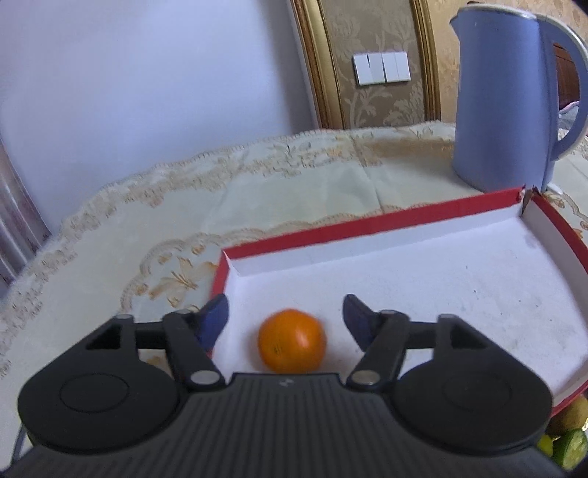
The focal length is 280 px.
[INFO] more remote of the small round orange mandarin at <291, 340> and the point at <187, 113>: the point at <187, 113>
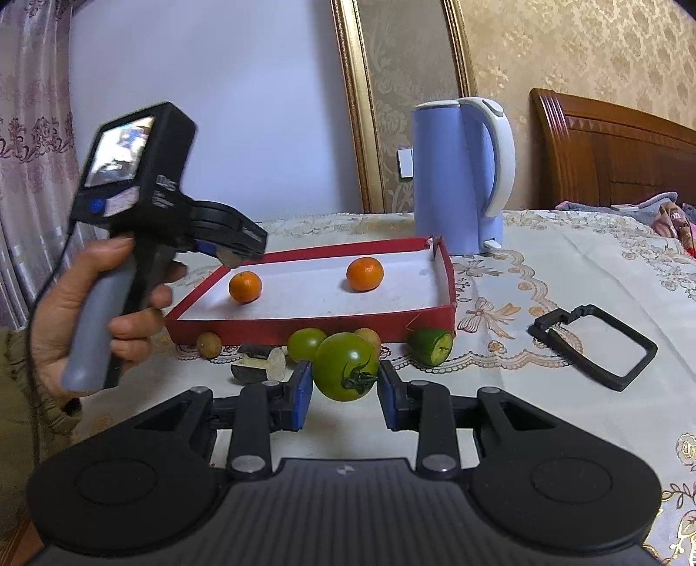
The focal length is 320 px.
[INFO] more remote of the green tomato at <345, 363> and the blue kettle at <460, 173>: the blue kettle
